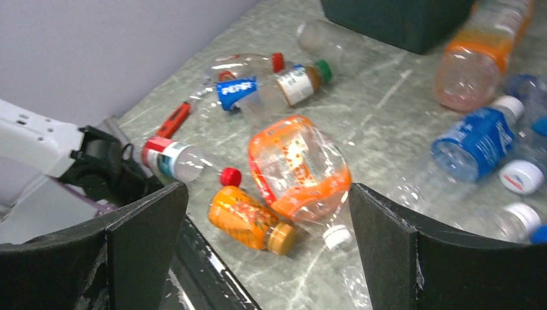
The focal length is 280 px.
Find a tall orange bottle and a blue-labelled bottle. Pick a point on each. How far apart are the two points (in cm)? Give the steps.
Tall orange bottle: at (473, 64), depth: about 32.9 cm
Blue-labelled bottle: at (469, 148), depth: about 30.5 cm
Gap across the image: about 10.2 cm
Depth gap = 32.9 - 30.5 = 2.4 cm
Total distance = sqrt(gap across the image^2 + depth gap^2) = sqrt(10.2^2 + 2.4^2) = 10.5 cm
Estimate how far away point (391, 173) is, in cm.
38.4
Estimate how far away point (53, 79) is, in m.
0.574
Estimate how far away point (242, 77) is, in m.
0.570
